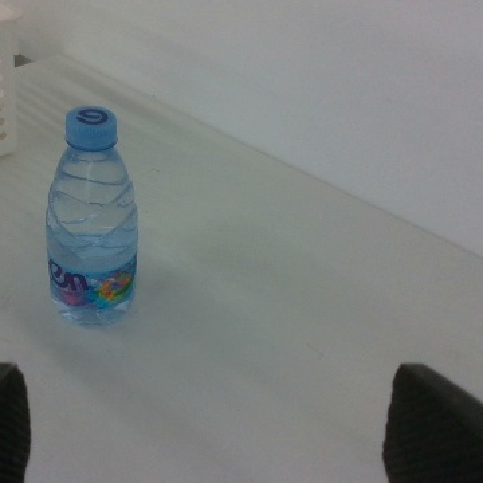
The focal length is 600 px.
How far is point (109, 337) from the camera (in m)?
0.453
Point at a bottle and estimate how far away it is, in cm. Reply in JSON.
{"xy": [91, 212], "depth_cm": 39.3}
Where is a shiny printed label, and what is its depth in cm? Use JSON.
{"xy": [89, 290], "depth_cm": 42.7}
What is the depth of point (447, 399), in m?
0.098
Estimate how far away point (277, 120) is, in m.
0.653
